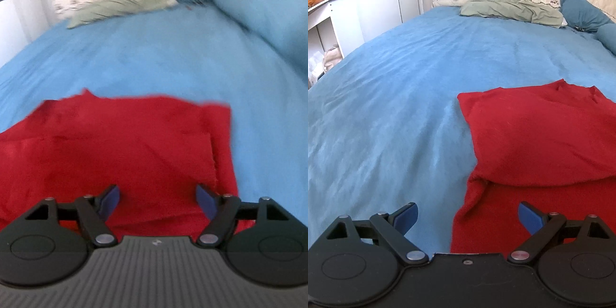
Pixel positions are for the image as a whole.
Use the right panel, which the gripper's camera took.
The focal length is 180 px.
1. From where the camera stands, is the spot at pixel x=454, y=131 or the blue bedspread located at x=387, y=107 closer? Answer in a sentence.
That would be the spot at pixel x=454, y=131.
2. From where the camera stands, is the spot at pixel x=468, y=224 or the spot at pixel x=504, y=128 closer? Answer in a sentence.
That would be the spot at pixel x=468, y=224.
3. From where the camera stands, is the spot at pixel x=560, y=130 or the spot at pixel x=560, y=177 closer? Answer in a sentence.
That would be the spot at pixel x=560, y=177.
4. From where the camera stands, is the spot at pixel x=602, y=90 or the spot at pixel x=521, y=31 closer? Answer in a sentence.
That would be the spot at pixel x=602, y=90.
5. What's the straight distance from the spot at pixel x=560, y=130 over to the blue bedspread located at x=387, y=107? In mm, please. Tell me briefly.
Straight line: 259 mm.
